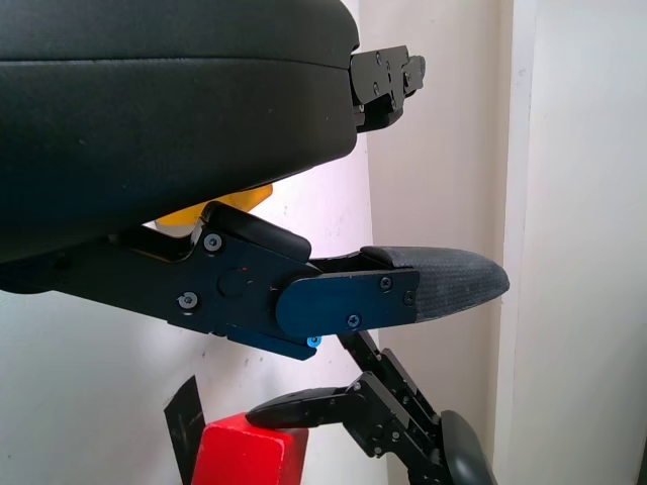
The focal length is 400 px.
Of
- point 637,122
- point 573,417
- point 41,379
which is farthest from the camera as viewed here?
point 573,417

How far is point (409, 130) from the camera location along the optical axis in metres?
0.585

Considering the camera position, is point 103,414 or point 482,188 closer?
point 103,414

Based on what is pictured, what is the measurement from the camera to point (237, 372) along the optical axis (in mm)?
267

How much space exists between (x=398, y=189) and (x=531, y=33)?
26.1 centimetres

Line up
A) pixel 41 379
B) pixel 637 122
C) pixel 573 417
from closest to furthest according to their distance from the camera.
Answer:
1. pixel 41 379
2. pixel 637 122
3. pixel 573 417

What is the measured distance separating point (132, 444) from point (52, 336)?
2.75 inches

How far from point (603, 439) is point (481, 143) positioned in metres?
0.553

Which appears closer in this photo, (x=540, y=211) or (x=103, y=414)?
(x=103, y=414)

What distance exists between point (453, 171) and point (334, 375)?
1.118ft

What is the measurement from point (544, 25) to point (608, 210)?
26.9 cm

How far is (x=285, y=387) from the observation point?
0.340m

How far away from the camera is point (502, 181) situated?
0.558 m

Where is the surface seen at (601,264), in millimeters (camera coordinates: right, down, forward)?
(414, 38, 585)

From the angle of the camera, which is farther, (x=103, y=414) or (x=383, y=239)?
(x=383, y=239)

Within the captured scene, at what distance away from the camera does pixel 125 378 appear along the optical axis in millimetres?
179

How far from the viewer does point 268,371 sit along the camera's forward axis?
310 mm

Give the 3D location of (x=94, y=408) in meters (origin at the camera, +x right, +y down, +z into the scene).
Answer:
(-0.095, 0.071, 0.163)

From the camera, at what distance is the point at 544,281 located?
610mm

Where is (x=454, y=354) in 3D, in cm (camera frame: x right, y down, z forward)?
(23.2, 20.3, 69.7)

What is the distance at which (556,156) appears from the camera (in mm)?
550

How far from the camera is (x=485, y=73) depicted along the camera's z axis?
53.6cm

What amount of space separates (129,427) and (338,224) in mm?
329
